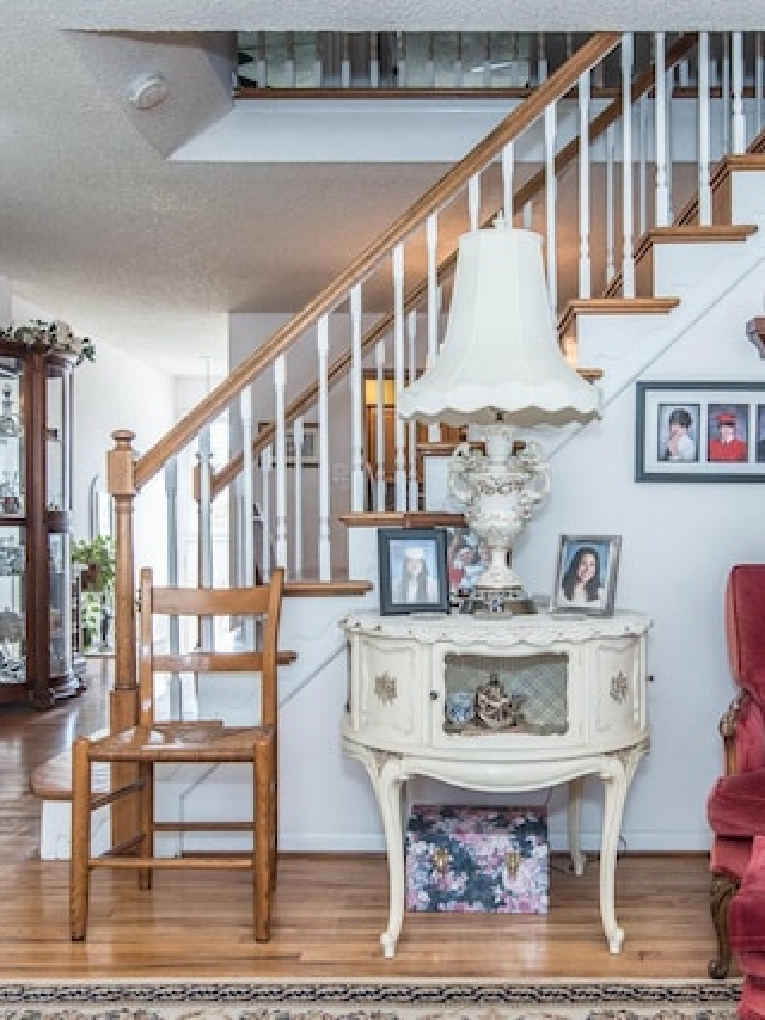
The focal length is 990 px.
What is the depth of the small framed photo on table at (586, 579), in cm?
277.0
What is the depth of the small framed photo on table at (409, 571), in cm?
276.6
